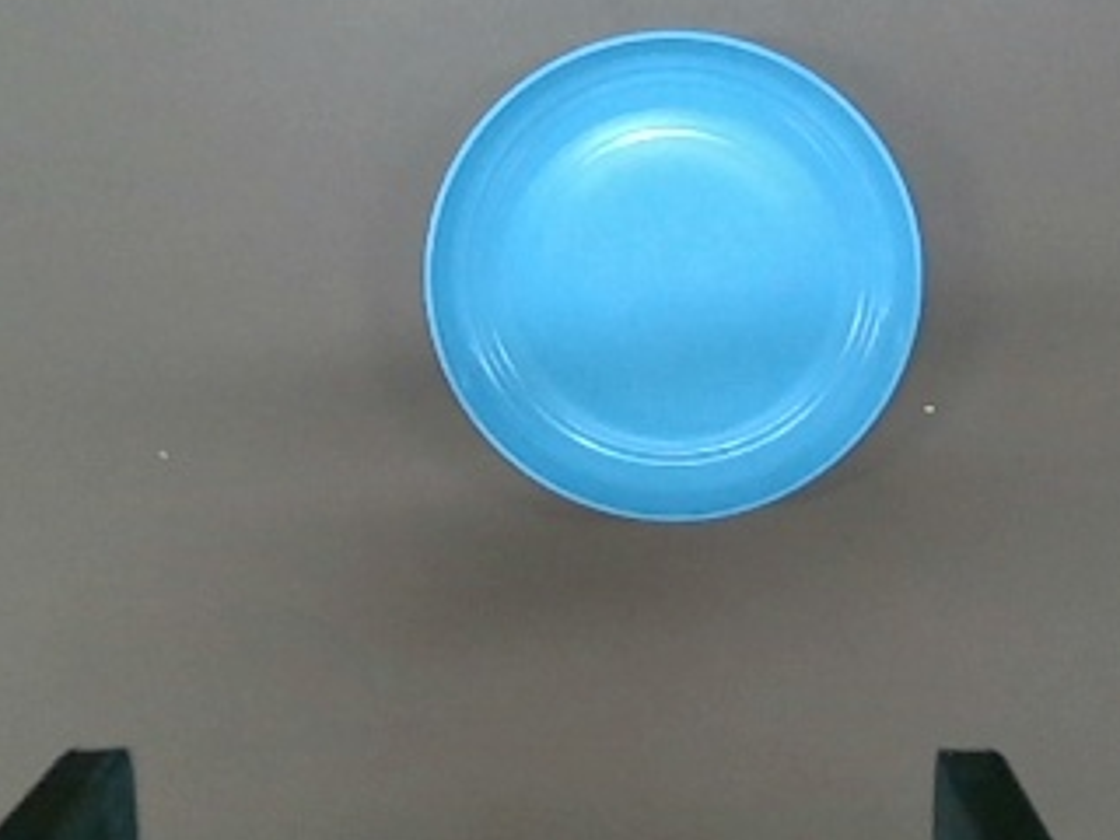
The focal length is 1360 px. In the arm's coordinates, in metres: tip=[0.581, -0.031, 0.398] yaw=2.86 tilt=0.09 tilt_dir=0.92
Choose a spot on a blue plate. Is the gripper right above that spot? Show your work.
Blue plate: at (670, 243)
Where the gripper would land: (628, 255)
Offset right in the image ≈ 0.017 m
Offset up in the image ≈ 0.005 m
Image right, in the arm's axes = (cos(yaw), sin(yaw)) = (cos(2.86), sin(2.86)) = (-0.961, 0.278)
Image up, in the arm's axes = (-sin(yaw), cos(yaw)) = (-0.278, -0.961)
Move = offset right × image right + offset up × image up = 0.017 × (-0.961, 0.278) + 0.005 × (-0.278, -0.961) = (-0.018, 0.000) m
New position = tip + move = (0.581, -0.031) + (-0.018, 0.000) = (0.563, -0.031) m
Length of the move = √((-0.018)² + 0.000²) = 0.018 m
Lined up (within 0.02 m)? 0.018 < 0.02, so yes
